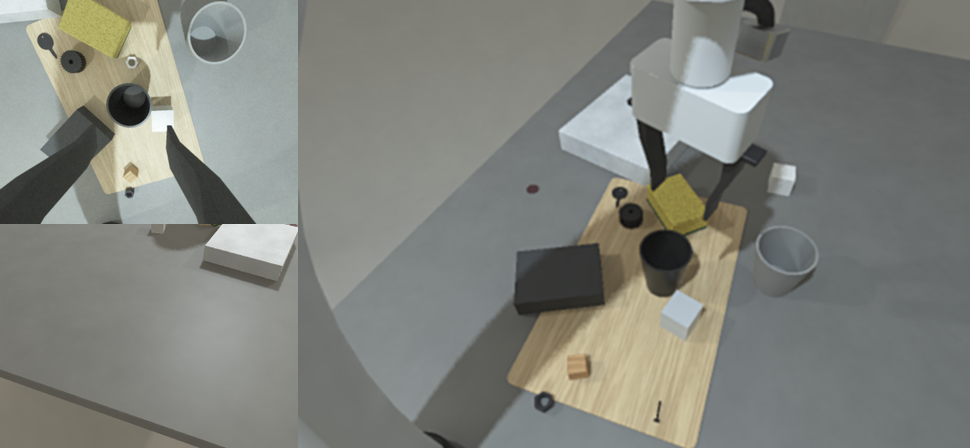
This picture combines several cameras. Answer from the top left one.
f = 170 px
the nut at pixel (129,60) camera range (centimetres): 29.7
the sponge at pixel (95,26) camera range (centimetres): 26.0
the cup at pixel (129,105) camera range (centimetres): 32.5
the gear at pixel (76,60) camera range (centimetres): 28.9
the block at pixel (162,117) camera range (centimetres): 29.5
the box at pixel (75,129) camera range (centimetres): 31.2
